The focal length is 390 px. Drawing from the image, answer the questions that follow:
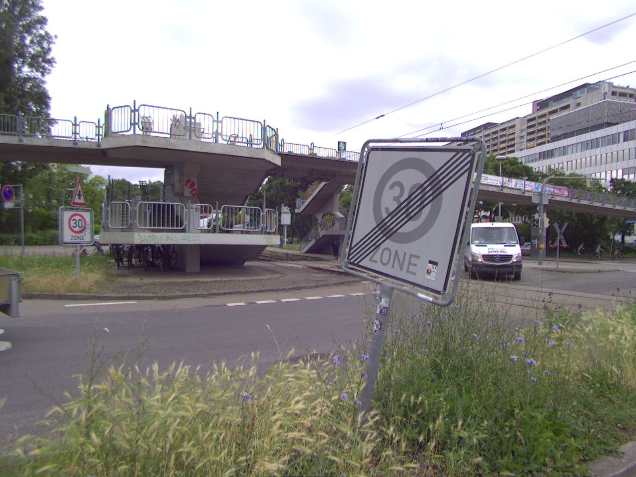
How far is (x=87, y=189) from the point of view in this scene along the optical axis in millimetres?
76714

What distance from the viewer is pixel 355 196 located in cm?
274

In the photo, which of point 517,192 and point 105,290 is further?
point 517,192

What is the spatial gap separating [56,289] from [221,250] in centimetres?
708

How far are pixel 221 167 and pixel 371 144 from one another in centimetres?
1331

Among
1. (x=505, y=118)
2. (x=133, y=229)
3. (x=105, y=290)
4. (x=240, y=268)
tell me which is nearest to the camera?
(x=505, y=118)

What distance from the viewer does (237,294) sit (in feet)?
32.4

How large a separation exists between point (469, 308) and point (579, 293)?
538cm

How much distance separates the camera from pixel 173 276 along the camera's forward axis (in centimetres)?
1235

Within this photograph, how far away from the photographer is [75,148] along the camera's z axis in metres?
19.0

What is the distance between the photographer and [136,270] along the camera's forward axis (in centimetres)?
1356

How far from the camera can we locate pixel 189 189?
49.2ft

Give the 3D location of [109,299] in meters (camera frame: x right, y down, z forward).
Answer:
(-4.77, 1.33, 8.71)

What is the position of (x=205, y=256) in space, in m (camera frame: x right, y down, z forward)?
(-4.73, 0.73, 16.22)

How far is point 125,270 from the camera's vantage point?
44.3ft

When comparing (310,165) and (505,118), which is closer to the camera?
(505,118)

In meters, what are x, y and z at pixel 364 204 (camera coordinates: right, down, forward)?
(0.31, -0.22, 2.69)

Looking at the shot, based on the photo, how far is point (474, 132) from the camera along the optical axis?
215cm

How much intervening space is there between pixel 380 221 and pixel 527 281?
47.5ft

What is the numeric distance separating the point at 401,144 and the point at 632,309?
12.7 feet

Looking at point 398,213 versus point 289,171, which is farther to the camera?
point 289,171

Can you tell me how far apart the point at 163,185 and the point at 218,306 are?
13791 millimetres

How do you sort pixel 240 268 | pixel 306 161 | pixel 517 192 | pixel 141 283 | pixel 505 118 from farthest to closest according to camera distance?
pixel 517 192 > pixel 306 161 > pixel 240 268 > pixel 141 283 > pixel 505 118
